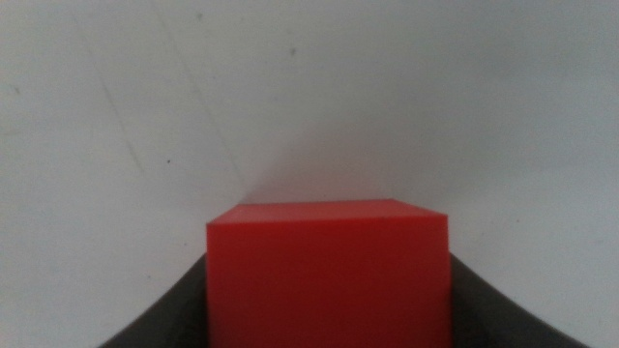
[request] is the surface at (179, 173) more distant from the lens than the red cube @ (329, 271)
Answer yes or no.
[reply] Yes
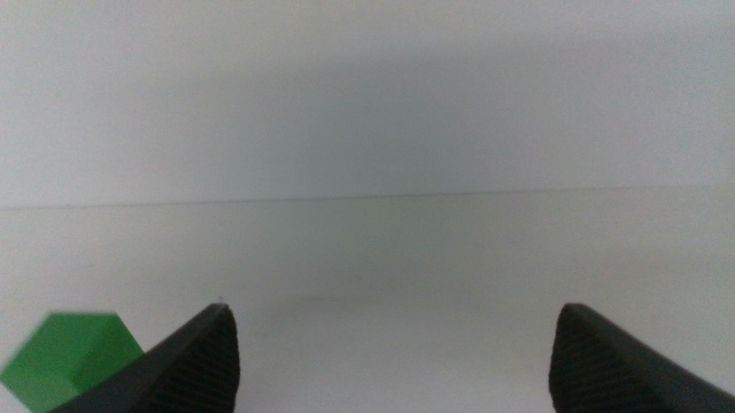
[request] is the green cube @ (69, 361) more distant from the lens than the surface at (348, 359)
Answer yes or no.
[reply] No
